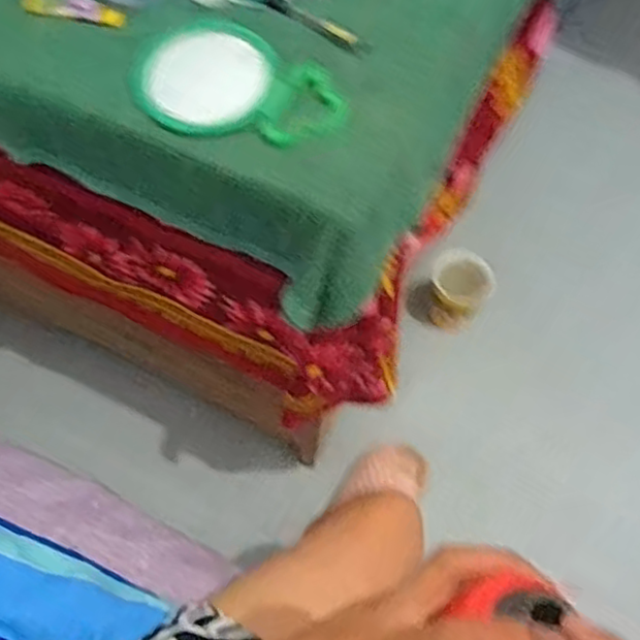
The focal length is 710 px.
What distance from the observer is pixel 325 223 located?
58.1cm

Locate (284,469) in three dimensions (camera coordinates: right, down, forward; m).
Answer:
(-0.059, 0.245, 1.152)

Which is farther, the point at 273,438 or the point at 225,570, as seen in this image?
the point at 273,438

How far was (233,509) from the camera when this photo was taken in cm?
115.0

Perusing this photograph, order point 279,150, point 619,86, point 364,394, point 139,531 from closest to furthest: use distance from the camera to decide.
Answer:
point 279,150
point 139,531
point 364,394
point 619,86

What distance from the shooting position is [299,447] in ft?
3.754

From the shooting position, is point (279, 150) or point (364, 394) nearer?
point (279, 150)

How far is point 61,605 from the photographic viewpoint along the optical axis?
1.911 feet

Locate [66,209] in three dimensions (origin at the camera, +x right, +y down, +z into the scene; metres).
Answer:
(-0.288, -0.126, 0.785)

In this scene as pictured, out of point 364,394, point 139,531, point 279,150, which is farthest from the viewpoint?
point 364,394

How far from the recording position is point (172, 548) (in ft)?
2.215

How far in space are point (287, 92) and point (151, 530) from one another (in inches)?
16.92

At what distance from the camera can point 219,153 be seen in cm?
58.4

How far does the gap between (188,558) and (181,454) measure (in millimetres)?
524

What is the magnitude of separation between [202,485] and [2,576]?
60.4 centimetres

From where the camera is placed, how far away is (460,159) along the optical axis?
3.042 ft

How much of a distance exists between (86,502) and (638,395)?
151.9 centimetres

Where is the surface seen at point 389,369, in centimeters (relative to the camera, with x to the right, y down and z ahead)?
(8.0, 5.7, 82.5)

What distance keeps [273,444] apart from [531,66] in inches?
26.90

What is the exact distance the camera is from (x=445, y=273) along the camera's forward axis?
1.227m

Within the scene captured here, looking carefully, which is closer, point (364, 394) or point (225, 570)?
point (225, 570)

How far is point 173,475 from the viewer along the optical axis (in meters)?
1.190

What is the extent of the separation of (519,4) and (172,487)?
2.873 ft
